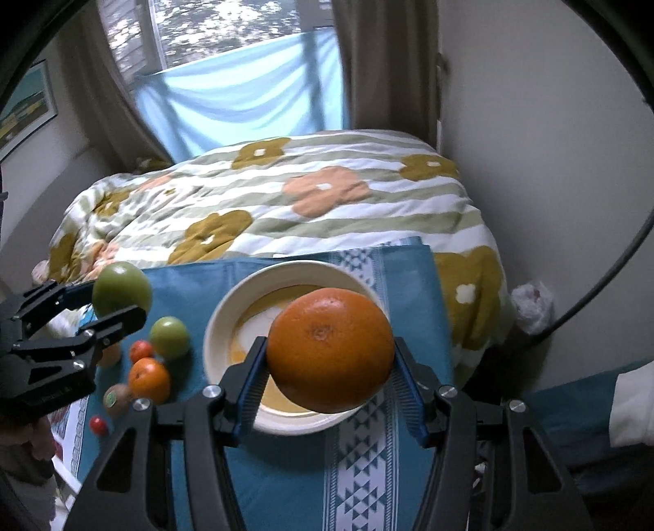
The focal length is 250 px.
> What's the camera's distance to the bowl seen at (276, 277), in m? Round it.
0.31 metres
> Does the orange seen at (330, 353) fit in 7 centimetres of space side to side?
yes
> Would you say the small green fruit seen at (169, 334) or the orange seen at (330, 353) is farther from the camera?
the small green fruit
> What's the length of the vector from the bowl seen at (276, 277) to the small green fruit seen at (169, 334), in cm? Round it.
15 centimetres
